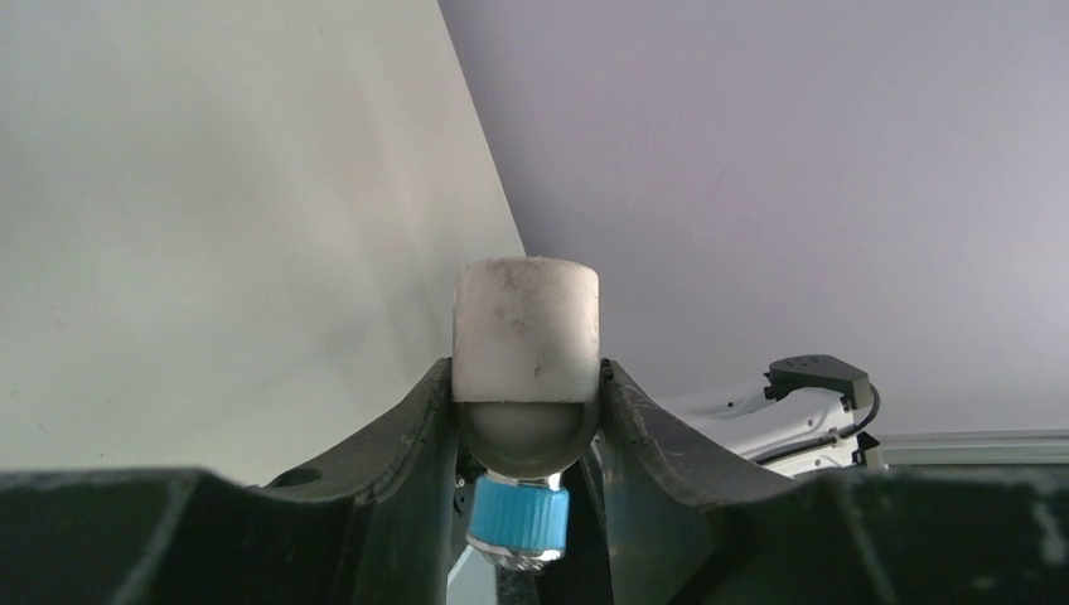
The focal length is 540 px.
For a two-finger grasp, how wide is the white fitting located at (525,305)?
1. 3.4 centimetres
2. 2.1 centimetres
1
